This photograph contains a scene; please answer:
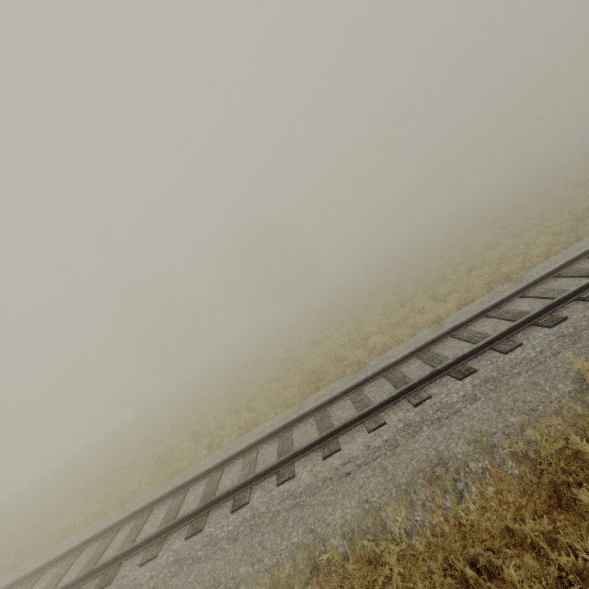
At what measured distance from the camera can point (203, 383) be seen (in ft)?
80.7

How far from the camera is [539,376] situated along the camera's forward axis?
5.21 m

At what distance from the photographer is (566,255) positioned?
9.37 meters

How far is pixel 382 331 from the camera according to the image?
1355 centimetres

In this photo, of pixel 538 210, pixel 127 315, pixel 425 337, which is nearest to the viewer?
pixel 425 337

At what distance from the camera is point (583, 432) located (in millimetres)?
4230

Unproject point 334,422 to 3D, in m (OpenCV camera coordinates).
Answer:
(0.97, 3.12, 7.16)

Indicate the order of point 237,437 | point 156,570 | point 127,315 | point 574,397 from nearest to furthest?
point 574,397, point 156,570, point 237,437, point 127,315

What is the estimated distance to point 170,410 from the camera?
2061 cm

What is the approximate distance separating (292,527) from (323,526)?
2.12ft

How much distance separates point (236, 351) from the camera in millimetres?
32656

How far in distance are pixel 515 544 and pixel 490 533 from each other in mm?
269

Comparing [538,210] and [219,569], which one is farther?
[538,210]

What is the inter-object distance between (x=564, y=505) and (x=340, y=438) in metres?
3.68

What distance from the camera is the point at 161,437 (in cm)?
1542

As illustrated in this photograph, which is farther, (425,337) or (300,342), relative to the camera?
(300,342)

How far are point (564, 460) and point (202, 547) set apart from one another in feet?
20.4

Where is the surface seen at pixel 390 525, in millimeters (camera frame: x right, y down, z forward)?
(1421, 3406, 4352)

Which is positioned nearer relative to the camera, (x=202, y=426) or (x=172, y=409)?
(x=202, y=426)

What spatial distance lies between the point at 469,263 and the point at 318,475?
13437 mm

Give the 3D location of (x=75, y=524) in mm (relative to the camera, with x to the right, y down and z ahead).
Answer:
(-7926, 8327, 10680)
